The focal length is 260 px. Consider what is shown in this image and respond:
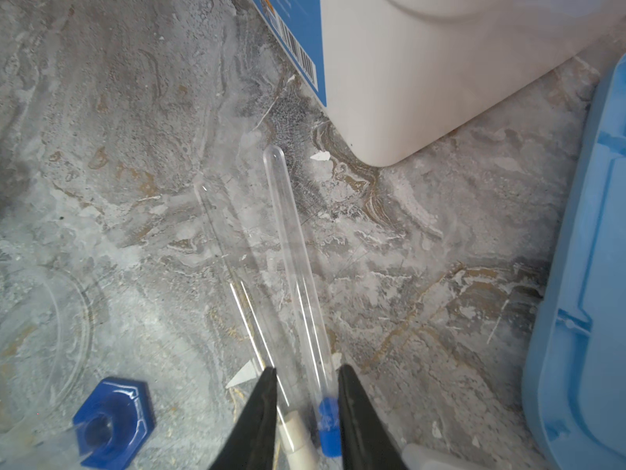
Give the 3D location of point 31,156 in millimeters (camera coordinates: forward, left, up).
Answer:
(183, 203, 53)

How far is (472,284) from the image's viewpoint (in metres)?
0.152

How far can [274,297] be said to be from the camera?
0.155 metres

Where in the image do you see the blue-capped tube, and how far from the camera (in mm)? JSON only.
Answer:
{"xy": [296, 261], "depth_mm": 159}

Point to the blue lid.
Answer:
(619, 244)

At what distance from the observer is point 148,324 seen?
0.154 m

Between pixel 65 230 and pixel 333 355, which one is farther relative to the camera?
pixel 65 230

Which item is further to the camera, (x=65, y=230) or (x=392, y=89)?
(x=65, y=230)

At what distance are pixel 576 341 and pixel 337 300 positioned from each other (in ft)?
0.398

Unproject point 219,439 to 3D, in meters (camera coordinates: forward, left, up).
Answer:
(0.140, 0.050, -0.102)

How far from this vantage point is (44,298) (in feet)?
0.525

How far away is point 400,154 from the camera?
5.87 inches

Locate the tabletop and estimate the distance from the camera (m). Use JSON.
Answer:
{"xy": [417, 253], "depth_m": 0.157}

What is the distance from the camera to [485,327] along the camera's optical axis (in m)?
0.147

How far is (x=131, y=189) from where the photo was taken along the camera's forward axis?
0.569ft

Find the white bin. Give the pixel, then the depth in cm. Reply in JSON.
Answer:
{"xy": [438, 81], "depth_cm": 9.8}

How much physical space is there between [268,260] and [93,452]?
0.405 feet

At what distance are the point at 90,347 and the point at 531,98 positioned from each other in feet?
1.030

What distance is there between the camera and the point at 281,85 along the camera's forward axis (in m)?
0.186

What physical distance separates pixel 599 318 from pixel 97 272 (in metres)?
0.286

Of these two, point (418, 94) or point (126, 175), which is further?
point (126, 175)
